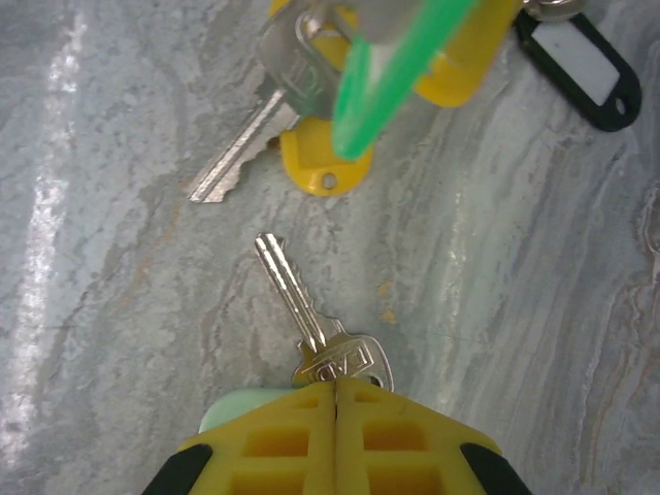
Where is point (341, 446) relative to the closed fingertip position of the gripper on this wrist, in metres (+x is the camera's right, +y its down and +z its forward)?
(0.001, -0.004, -0.030)

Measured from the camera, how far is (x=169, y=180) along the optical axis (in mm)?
94

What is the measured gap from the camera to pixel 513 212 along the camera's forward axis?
0.11 metres

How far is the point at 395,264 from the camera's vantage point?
0.11 metres

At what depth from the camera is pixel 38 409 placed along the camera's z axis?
0.09 meters

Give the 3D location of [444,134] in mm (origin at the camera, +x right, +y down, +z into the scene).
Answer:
(31, -31, 109)

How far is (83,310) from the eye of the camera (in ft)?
0.29

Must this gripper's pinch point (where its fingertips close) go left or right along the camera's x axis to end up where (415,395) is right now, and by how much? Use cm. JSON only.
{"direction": "right", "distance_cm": 2.1}

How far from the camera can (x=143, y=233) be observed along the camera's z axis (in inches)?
3.65

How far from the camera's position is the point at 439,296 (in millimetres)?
109

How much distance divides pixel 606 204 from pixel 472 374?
66mm

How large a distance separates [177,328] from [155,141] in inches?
1.73

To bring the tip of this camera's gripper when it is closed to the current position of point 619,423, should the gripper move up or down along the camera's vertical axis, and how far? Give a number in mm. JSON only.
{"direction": "down", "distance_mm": 19}

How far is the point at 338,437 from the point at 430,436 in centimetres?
1.5

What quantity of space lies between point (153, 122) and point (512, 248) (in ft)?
0.33

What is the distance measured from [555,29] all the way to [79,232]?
138 millimetres

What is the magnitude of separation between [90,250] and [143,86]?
0.04m

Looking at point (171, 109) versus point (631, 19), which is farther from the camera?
point (631, 19)

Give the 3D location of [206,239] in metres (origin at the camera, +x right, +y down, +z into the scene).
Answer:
(-0.030, -0.002, 0.096)

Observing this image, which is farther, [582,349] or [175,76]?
[582,349]

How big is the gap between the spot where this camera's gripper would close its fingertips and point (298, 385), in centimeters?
1.2

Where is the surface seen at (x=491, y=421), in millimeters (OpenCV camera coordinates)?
(45, 49, 113)

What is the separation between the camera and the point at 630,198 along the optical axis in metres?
0.12

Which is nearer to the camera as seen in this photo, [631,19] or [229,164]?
[229,164]

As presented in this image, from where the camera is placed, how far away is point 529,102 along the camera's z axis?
0.12 m
